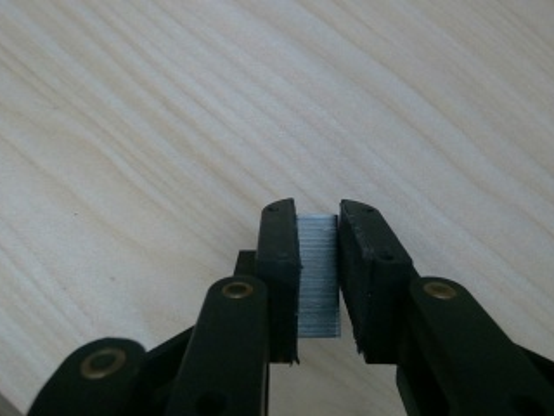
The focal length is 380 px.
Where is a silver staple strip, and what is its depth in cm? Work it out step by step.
Position in the image: (317, 224)
Endpoints: (317, 215), (319, 336)
Span in pixels = √((319 − 317)² + (336 − 215)²) = 121 px
Actual span ≈ 3.0 cm
Distance = focal length × actual span / span in pixels = 380 × 3.0 / 121 = 9.4 cm
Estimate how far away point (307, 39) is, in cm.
14.5
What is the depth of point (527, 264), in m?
0.13
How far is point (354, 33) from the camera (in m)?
0.15
